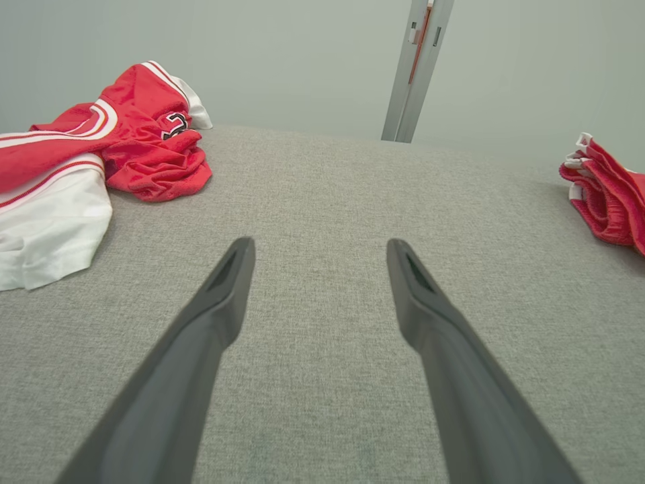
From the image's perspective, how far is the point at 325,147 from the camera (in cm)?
40.8

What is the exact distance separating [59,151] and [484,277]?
13.51 inches

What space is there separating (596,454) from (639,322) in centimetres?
12.1

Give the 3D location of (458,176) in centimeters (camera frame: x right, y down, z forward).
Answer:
(15.8, -7.7, 38.1)

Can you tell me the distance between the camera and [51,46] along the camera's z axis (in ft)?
2.06

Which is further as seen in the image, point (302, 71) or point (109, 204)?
point (302, 71)

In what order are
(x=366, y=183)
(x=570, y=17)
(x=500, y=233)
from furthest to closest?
(x=570, y=17), (x=366, y=183), (x=500, y=233)

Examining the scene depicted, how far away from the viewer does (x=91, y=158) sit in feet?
0.83

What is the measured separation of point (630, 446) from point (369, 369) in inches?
5.89

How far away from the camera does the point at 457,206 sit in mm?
323

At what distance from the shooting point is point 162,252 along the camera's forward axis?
0.761 feet

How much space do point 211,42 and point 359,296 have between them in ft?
2.16

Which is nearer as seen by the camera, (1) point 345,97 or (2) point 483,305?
(2) point 483,305

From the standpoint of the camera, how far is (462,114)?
742 mm

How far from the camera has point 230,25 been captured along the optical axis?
2.035 ft

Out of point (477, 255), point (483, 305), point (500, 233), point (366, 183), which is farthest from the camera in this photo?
point (366, 183)

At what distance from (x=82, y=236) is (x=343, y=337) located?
0.19 m

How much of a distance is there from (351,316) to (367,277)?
0.122 feet

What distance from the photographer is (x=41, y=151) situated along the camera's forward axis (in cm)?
23.4

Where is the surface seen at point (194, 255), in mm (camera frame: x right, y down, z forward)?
(-92, 10, 232)

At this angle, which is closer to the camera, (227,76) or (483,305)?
(483,305)

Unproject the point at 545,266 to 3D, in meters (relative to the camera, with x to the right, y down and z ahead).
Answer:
(0.181, 0.020, 0.269)

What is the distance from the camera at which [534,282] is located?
253 millimetres
